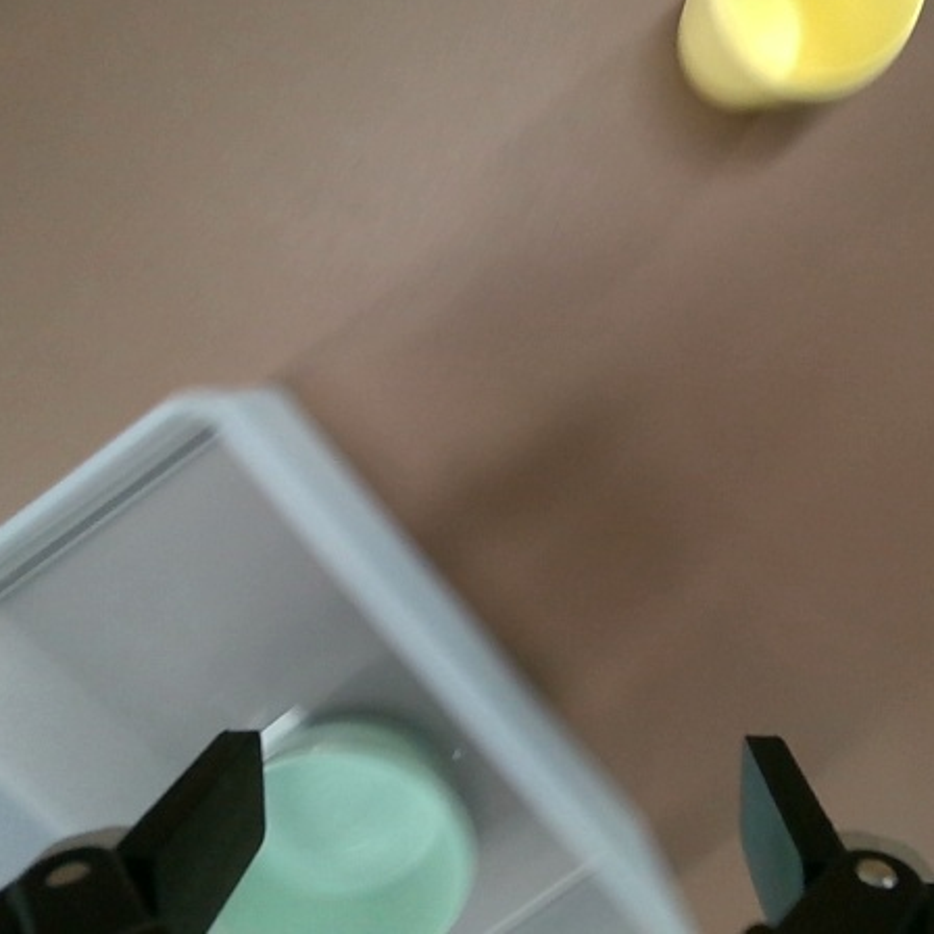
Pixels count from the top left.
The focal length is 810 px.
<question>Where does the yellow cup seen at [793, 17] sit, left or right, with respect to the gripper?</question>
<answer>Right</answer>
<question>In the gripper's own coordinates, how far up or down is the yellow cup seen at [793, 17] from its approach axis?</question>
<answer>222 millimeters up</answer>
<question>How far forward must the end effector still travel before its fingertips draw even with the yellow cup seen at [793, 17]?</question>
<answer>188 millimeters</answer>
